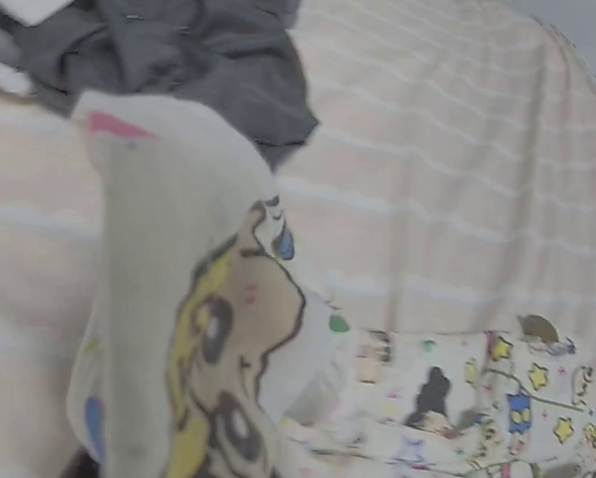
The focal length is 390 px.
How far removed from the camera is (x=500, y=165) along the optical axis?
545mm

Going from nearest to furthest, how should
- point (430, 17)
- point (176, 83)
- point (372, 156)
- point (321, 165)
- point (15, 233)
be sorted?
1. point (15, 233)
2. point (176, 83)
3. point (321, 165)
4. point (372, 156)
5. point (430, 17)

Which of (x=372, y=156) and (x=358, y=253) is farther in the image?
(x=372, y=156)

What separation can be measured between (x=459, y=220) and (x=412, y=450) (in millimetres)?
243

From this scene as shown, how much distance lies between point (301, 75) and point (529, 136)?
1.537 feet

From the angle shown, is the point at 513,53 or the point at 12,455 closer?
the point at 12,455

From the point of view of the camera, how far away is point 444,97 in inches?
22.21

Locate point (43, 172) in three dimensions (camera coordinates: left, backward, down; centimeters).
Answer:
(16.7, -22.2, -4.1)

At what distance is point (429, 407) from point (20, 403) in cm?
27.2

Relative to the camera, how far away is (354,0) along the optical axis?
59.3 cm

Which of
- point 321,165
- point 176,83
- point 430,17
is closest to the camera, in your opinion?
point 176,83

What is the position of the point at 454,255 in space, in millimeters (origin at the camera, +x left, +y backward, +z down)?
(-155, -403, 18)

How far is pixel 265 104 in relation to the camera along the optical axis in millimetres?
288

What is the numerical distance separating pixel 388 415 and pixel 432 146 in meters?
0.315

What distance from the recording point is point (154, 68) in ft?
0.745

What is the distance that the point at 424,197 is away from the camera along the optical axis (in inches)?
16.48

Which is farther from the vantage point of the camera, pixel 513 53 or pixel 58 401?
pixel 513 53

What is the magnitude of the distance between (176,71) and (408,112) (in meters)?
0.333

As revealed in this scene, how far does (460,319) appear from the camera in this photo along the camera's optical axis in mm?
368

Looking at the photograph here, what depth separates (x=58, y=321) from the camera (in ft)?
0.641

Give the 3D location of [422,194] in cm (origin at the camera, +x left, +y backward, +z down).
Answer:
(-12.9, -41.9, -4.3)

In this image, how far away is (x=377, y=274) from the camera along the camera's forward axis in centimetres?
33.8

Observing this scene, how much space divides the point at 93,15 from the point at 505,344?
440 millimetres
